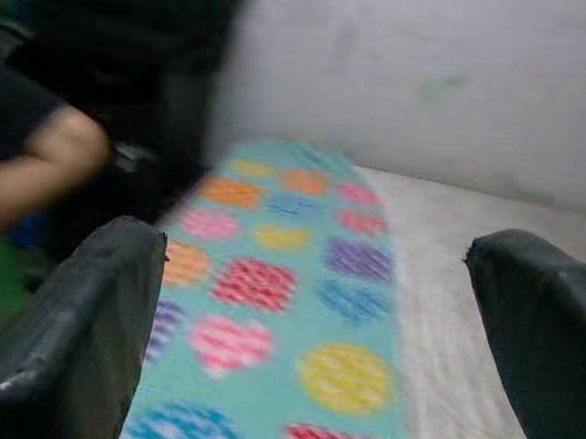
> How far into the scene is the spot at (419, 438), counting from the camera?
0.589 m
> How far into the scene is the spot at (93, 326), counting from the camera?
0.063 m
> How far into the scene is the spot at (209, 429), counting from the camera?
0.534 m
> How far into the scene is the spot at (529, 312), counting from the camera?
0.081 m
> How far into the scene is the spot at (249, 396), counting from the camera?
0.587 m
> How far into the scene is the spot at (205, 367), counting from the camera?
0.615 m
